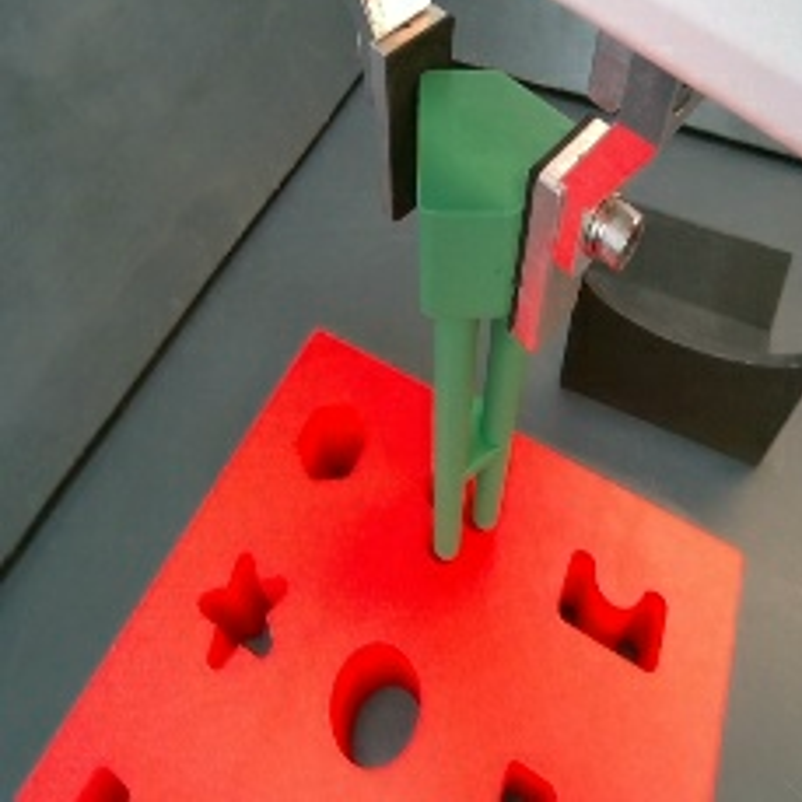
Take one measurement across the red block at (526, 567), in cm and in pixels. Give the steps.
Physical size ~ 25.0 cm
Edges: (166, 567), (740, 567)
Size in the image = 740 - 166 = 574 px
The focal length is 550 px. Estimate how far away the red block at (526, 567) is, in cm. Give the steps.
Depth = focal length * physical size / size in the image = 550 * 25.0 / 574 = 24.0 cm
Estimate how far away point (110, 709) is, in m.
0.214
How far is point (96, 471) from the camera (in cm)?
32.4
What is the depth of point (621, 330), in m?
0.295
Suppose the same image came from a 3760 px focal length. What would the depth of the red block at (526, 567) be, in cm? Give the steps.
Depth = focal length * physical size / size in the image = 3760 * 25.0 / 574 = 163.8 cm
